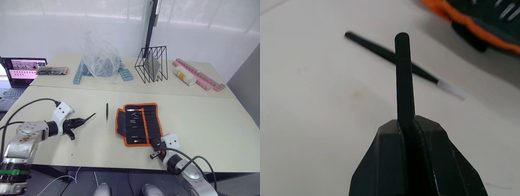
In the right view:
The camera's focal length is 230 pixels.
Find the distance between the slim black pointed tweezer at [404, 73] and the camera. 4.2 inches
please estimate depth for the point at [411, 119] 3.7 inches
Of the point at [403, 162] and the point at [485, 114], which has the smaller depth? the point at [403, 162]
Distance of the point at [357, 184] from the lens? 2.5 inches
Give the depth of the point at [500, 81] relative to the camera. 7.9 inches
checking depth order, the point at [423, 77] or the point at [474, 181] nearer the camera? the point at [474, 181]
